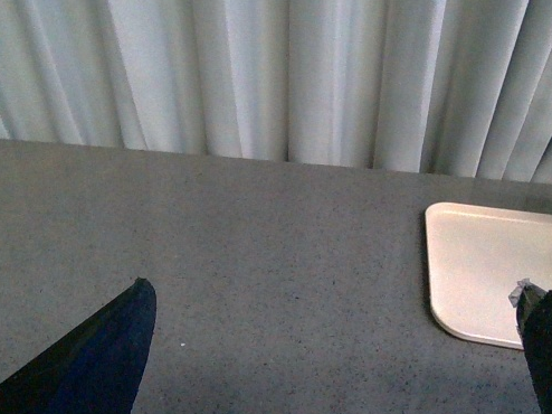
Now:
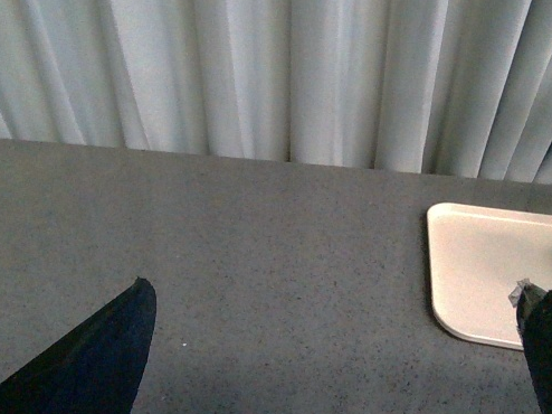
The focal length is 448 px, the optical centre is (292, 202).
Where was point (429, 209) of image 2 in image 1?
[428, 209]
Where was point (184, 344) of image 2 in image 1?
[183, 344]
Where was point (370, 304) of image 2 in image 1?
[368, 304]
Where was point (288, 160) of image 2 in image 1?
[287, 160]
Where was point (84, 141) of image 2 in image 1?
[82, 141]
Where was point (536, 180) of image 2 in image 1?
[534, 179]
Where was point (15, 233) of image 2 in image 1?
[13, 233]
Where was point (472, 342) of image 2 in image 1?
[470, 342]
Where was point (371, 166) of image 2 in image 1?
[369, 165]
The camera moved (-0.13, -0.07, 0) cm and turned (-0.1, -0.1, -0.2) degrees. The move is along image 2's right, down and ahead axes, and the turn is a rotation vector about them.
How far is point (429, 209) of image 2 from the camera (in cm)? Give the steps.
Match in image 1: (428, 209)
Lens distortion: small
Without the rotation = (428, 209) rotated by (0.1, 0.1, 0.2) degrees = (429, 209)
Shift in x = 429 - 429 = 0 px, too small to triangulate
Depth by eye ≈ 57.0 cm
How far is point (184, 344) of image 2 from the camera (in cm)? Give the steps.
Match in image 1: (183, 344)
Lens distortion: small
Without the rotation = (183, 344) rotated by (0.1, 0.1, 0.2) degrees = (183, 343)
Shift in x = 183 - 184 = -1 px, too small to triangulate
Depth by eye ≈ 38.7 cm
